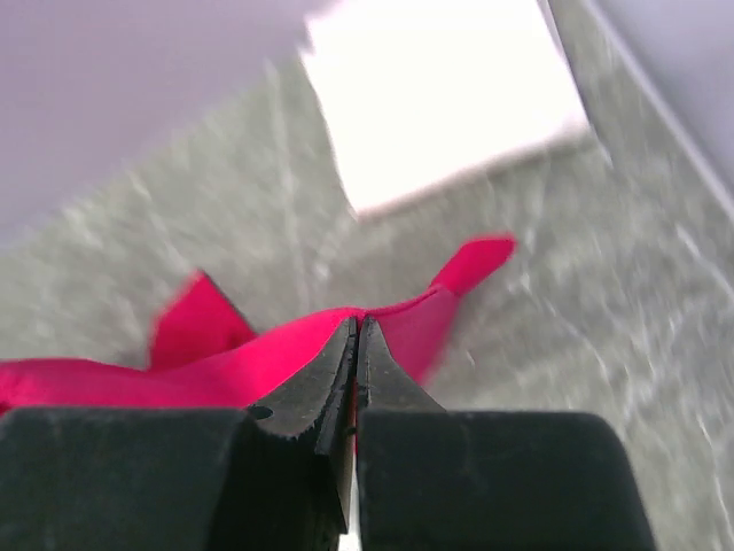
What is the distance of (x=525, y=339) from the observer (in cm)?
43.1

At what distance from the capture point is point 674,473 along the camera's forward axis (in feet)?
1.249

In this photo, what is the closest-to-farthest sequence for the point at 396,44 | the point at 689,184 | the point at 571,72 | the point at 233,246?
the point at 689,184 < the point at 571,72 < the point at 396,44 < the point at 233,246

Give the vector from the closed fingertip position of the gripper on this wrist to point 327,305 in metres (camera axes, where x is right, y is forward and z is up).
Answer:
(-0.048, 0.350, -0.017)

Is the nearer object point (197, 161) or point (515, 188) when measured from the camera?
point (515, 188)

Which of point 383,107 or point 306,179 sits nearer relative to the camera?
point 383,107

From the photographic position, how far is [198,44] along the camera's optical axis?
500 millimetres

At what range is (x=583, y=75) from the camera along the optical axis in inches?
17.61

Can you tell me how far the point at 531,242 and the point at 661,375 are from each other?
163 millimetres

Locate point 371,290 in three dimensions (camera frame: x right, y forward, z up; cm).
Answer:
(-0.5, 48.5, -1.9)

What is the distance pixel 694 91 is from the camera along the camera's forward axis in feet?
1.341

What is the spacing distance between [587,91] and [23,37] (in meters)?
0.543

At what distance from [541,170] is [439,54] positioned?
0.528 feet

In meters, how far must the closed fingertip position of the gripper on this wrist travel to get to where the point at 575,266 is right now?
0.339

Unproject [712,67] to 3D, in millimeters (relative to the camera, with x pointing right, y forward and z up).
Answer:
(299, 396, 183)

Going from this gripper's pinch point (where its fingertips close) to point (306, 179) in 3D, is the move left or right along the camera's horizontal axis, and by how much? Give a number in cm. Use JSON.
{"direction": "left", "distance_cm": 7.5}

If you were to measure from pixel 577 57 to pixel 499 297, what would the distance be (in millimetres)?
255

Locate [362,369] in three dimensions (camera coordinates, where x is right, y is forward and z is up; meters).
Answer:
(-0.003, 0.099, -0.021)

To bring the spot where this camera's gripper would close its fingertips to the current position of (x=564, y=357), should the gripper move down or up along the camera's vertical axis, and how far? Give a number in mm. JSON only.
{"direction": "down", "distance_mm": 60}

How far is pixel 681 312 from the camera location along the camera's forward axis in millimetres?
394

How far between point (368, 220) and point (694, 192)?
0.311m

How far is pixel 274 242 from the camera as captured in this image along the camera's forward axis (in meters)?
0.529

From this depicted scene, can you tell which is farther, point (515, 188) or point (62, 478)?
point (515, 188)

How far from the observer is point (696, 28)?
1.330 ft

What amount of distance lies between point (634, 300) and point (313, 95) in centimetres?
41.2

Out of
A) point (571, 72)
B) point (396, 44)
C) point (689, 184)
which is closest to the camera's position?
point (689, 184)

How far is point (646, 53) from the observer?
444 millimetres
